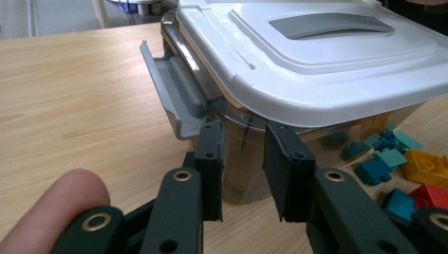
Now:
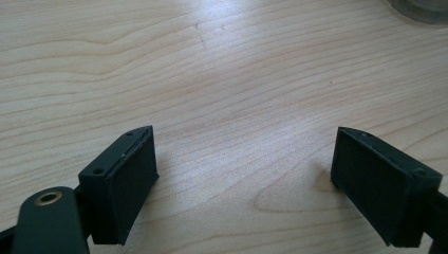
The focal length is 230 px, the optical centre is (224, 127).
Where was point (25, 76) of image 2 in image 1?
out of view
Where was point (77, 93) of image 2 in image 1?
out of view
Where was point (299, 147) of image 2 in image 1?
out of view
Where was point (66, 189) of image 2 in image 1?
on the gripper
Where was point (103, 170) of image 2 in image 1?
on the gripper
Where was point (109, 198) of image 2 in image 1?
on the gripper
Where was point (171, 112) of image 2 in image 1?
out of view
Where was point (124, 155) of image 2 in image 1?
on the gripper
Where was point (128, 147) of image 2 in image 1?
on the gripper
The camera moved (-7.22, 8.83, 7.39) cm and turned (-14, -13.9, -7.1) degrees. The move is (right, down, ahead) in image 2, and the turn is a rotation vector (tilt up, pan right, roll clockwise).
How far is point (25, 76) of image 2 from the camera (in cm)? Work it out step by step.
Match in image 1: out of view, so can't triangulate
Depth ≈ 12.9 cm
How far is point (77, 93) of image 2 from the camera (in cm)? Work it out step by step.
Match in image 1: out of view, so can't triangulate
Depth ≈ 12.4 cm
